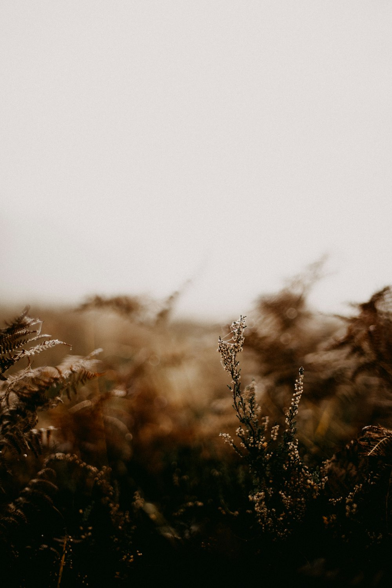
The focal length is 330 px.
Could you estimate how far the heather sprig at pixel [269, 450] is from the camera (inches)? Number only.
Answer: 18
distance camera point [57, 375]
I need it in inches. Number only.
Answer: 18
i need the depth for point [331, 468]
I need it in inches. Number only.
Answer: 18
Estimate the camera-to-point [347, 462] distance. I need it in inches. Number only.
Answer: 18
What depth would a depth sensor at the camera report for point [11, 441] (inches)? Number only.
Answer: 16
